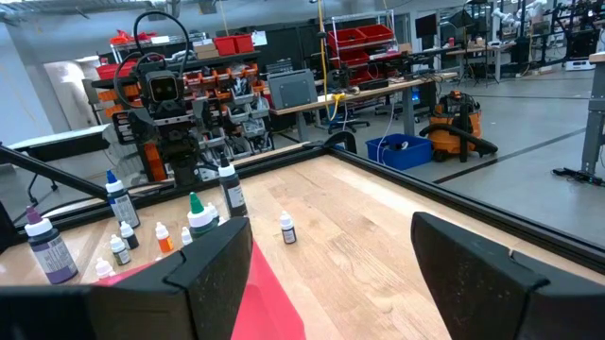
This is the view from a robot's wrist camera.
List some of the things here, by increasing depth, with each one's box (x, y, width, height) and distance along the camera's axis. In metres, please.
- bottle with green cap: [187, 192, 29, 47]; 0.360 m
- bottle with purple cap: [25, 206, 53, 78]; 0.428 m
- small orange bottle: [156, 222, 18, 31]; 0.474 m
- bottle with blue cap: [105, 170, 35, 59]; 0.538 m
- red plastic bin: [214, 36, 23, 20]; 2.076 m
- red plastic bin: [233, 34, 21, 19]; 2.095 m
- gray metal box: [268, 69, 50, 41]; 2.250 m
- orange vacuum cleaner: [419, 91, 79, 71]; 2.546 m
- blue plastic bin: [366, 134, 66, 36]; 2.639 m
- black monitor: [415, 14, 22, 25]; 3.680 m

